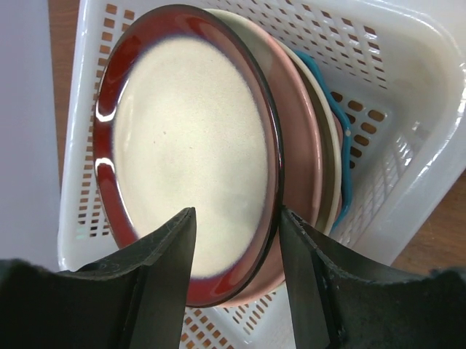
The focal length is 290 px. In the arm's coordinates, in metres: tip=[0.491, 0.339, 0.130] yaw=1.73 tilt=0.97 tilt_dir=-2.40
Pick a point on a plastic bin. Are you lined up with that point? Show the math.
Plastic bin: at (389, 56)
Where the gripper would land, going straight down: (260, 206)
Offset right in the image ≈ 0.063 m
Offset up in the image ≈ 0.074 m
Image right, in the arm's axes = (cos(yaw), sin(yaw)) = (cos(1.73), sin(1.73)) = (-0.159, 0.987)
Image up, in the arm's axes = (-sin(yaw), cos(yaw)) = (-0.987, -0.159)
Move = offset right · image right + offset up · image up = 0.063 · (-0.159, 0.987) + 0.074 · (-0.987, -0.159) = (-0.083, 0.050) m
Goal = tip + move = (0.491, 0.339) + (-0.083, 0.050) = (0.408, 0.389) m
Length of the move = √((-0.083)² + 0.050²) = 0.097 m
Lined up (within 0.02 m)? 0.097 ≥ 0.02, so no
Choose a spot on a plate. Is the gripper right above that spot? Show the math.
Plate: at (135, 155)
Where the gripper would land, going straight down: (260, 206)
Offset right in the image ≈ -0.126 m
Offset up in the image ≈ 0.025 m
Image right, in the arm's axes = (cos(yaw), sin(yaw)) = (cos(1.73), sin(1.73)) = (-0.159, 0.987)
Image up, in the arm's axes = (-sin(yaw), cos(yaw)) = (-0.987, -0.159)
Move = offset right · image right + offset up · image up = -0.126 · (-0.159, 0.987) + 0.025 · (-0.987, -0.159) = (-0.005, -0.128) m
Goal = tip + move = (0.491, 0.339) + (-0.005, -0.128) = (0.486, 0.211) m
Length of the move = √((-0.005)² + (-0.128)²) = 0.128 m
Lined up (within 0.02 m)? 0.128 ≥ 0.02, so no
